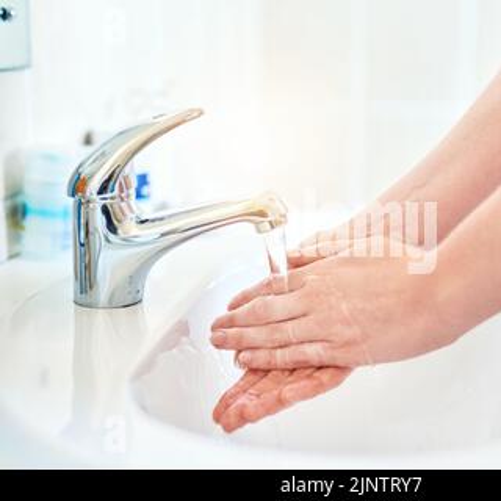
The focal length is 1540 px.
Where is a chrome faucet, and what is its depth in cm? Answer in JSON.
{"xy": [133, 232], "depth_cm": 113.4}
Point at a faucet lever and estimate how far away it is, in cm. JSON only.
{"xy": [121, 155], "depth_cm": 112.0}
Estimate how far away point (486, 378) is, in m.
1.194
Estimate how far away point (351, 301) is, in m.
1.047
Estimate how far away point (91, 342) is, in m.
1.079
